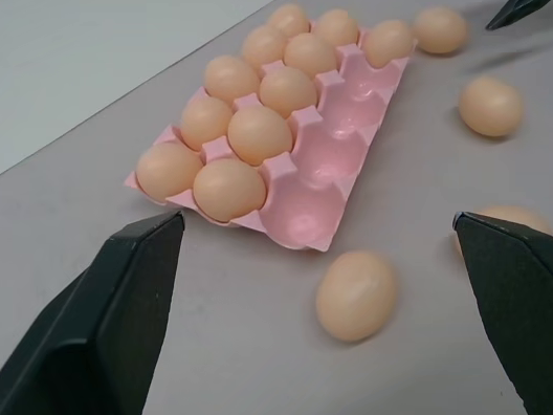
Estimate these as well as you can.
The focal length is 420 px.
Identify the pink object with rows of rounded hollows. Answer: It is an egg carton.
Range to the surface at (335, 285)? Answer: 19.6 centimetres
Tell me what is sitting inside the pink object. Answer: light brown eggs
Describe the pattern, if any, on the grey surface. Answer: The grey surface is plain, with no visible pattern.
